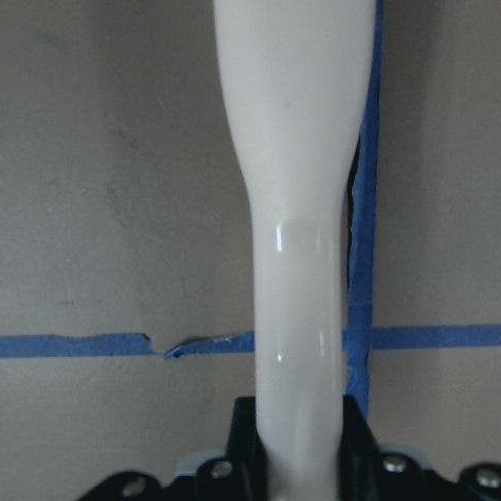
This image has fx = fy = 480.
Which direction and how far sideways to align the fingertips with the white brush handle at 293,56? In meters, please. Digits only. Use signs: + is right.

-0.003

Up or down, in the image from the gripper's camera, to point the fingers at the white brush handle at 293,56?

up

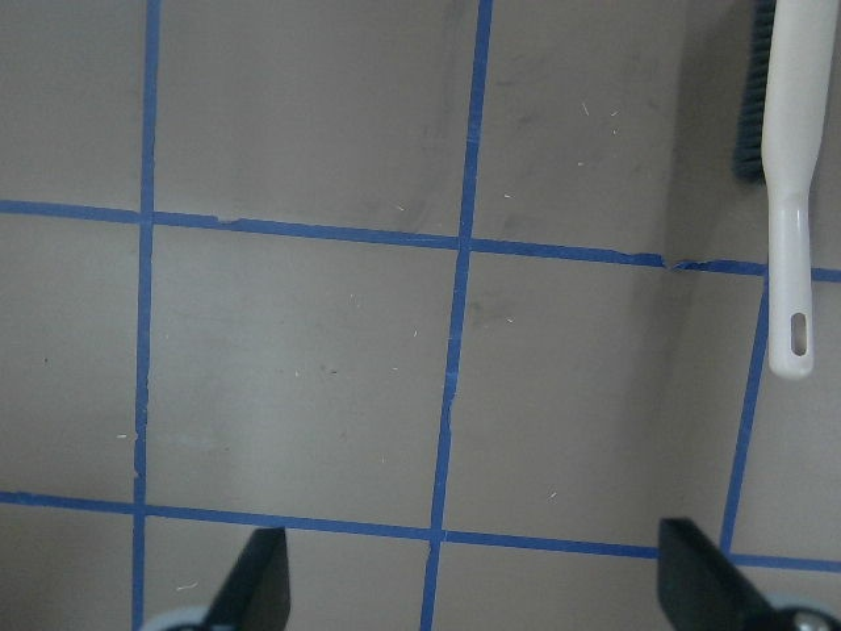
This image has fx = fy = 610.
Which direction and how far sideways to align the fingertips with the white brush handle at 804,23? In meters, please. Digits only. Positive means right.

+0.229

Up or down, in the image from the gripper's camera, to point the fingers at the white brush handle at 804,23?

up

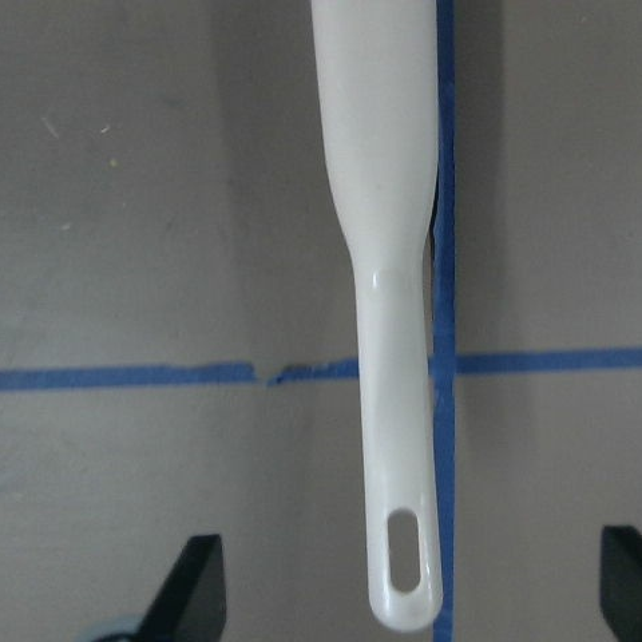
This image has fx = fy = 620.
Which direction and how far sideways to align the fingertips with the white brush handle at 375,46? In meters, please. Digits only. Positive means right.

-0.008

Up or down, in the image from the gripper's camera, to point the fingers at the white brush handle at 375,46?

up

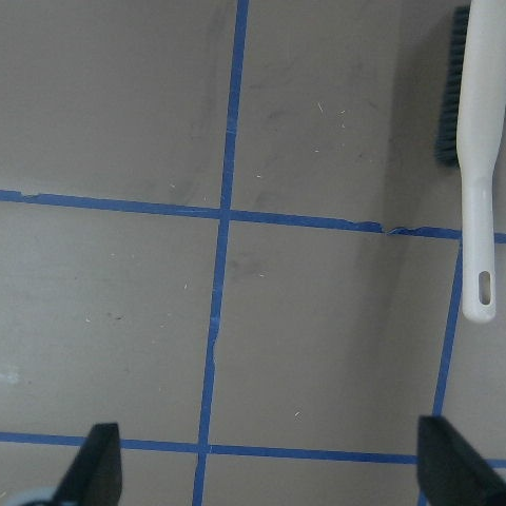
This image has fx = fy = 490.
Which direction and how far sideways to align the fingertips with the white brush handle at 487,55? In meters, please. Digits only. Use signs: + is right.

+0.198

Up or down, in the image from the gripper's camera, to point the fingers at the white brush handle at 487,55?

up

